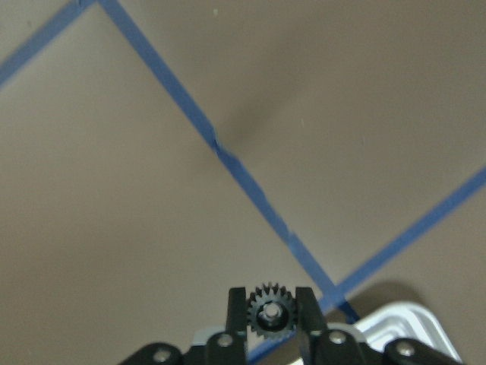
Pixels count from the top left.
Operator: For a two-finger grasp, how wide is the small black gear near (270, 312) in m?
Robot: about 0.018 m
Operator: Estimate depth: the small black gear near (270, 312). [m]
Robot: about 0.140 m
